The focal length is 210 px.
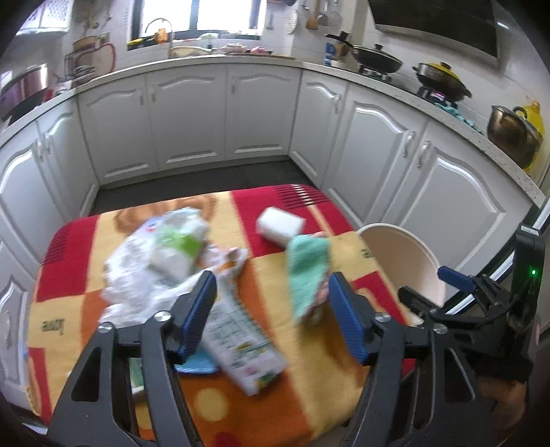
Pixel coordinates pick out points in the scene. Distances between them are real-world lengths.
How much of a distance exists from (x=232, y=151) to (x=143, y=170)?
0.61 metres

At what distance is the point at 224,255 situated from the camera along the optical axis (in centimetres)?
23.6

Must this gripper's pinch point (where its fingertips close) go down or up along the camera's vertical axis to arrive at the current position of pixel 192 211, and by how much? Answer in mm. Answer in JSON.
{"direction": "up", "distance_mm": 52}

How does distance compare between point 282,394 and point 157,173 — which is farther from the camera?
point 157,173

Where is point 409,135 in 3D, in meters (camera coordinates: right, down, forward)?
(0.487, -0.319, 0.590)

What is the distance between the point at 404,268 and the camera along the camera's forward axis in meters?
0.49

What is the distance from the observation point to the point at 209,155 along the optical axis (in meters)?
1.28

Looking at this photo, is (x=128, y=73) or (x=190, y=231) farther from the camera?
(x=128, y=73)

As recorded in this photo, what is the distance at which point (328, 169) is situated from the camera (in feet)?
3.63

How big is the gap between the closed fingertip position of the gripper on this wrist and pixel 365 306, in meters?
0.06

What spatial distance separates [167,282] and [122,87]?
118.6 centimetres

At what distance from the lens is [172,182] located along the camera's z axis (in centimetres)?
122.4

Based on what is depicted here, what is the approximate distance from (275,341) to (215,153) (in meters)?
1.29

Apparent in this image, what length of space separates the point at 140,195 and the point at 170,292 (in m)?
1.21

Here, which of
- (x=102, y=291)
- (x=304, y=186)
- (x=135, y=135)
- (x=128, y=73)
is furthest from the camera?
(x=135, y=135)

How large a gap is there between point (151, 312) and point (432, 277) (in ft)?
1.82

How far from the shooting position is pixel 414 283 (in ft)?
1.50

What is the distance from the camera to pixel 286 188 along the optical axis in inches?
15.90

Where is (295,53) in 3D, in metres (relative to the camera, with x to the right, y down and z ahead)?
(0.168, -1.270, 1.176)

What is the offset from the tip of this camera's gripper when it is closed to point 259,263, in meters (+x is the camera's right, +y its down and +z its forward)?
(-0.017, 0.016, 0.148)

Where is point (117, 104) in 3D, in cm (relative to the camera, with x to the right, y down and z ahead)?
(-85.4, -66.6, 78.6)

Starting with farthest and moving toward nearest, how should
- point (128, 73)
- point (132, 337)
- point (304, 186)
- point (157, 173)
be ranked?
point (157, 173)
point (128, 73)
point (304, 186)
point (132, 337)

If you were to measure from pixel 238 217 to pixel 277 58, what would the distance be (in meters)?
1.15

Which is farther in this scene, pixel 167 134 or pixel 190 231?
pixel 167 134

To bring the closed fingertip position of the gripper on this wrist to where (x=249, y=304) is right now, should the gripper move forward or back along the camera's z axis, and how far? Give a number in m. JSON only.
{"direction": "forward", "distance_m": 0.106}

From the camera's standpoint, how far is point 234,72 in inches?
37.35

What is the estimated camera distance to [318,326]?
0.733 ft
